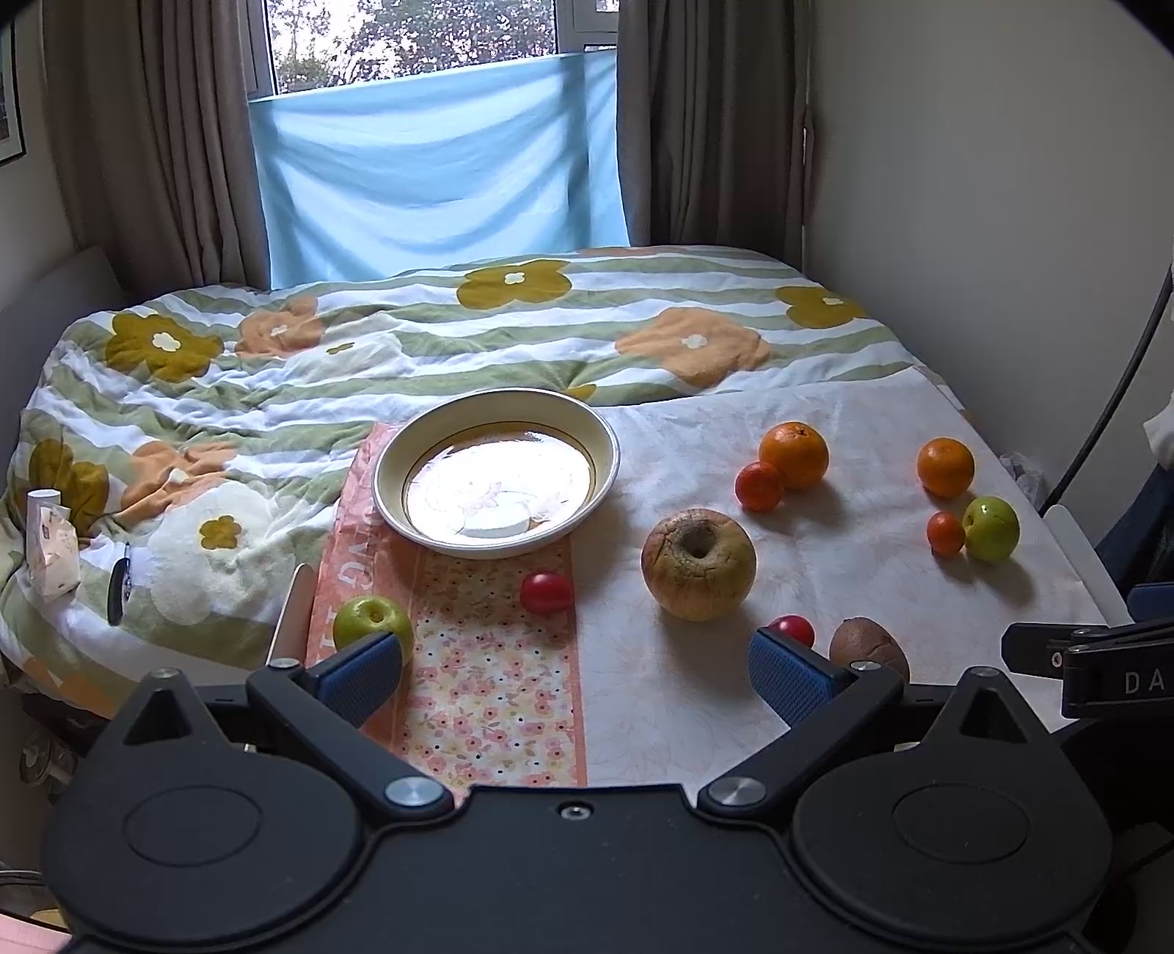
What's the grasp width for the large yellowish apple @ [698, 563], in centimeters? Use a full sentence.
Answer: The estimated width of the large yellowish apple @ [698, 563] is 7.1 cm.
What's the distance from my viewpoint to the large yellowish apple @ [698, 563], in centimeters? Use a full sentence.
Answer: In this image, the depth of the large yellowish apple @ [698, 563] is roughly 32.3 cm.
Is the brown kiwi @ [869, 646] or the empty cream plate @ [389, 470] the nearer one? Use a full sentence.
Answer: The brown kiwi @ [869, 646] and the empty cream plate @ [389, 470] differ in depth, and the closer of them is the brown kiwi.
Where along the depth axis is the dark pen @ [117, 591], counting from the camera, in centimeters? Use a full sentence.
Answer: Along the camera's viewing axis, the dark pen @ [117, 591] is 60.5 cm out.
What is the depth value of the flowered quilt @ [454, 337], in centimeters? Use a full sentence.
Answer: The distance between the lens and the flowered quilt @ [454, 337] is 104.0 cm.
